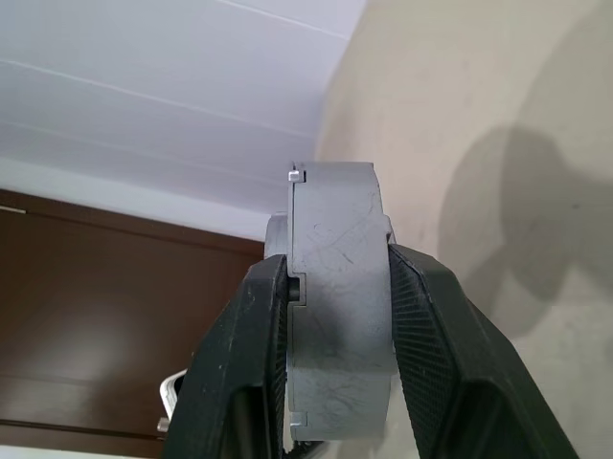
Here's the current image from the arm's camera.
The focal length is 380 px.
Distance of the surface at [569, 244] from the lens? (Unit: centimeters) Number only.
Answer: 13.9
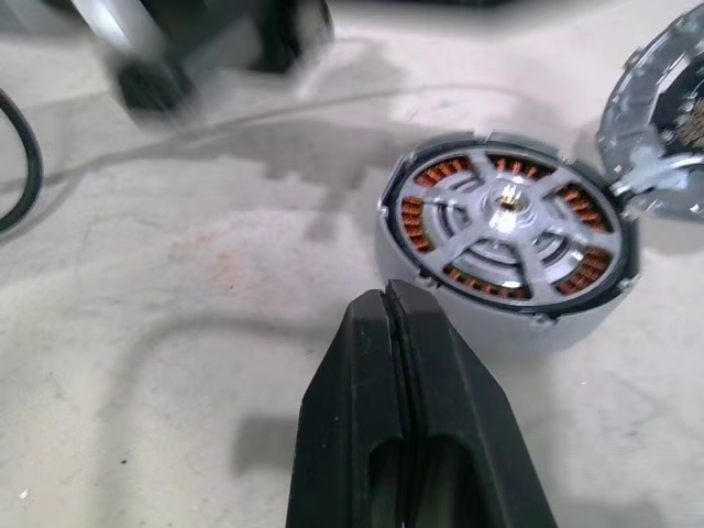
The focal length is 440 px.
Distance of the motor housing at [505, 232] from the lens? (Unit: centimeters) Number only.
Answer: 14.6
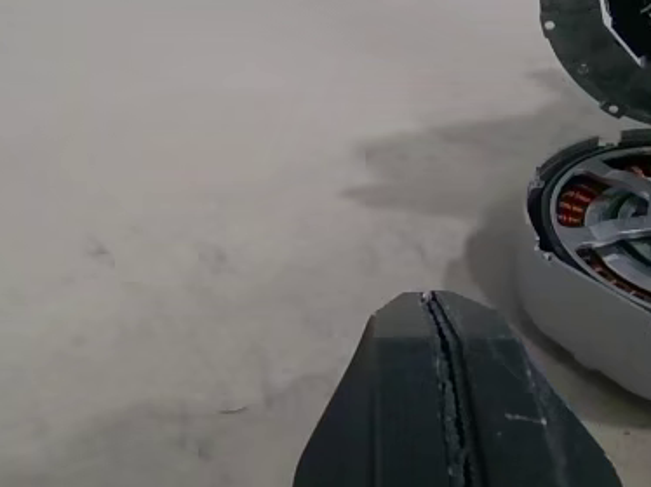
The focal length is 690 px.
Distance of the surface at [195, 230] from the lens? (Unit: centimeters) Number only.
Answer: 22.2
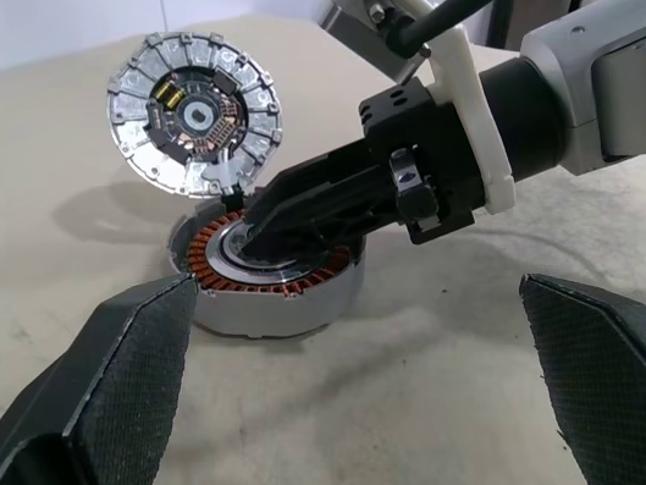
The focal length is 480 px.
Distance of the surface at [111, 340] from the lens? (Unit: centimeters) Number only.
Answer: 6.9
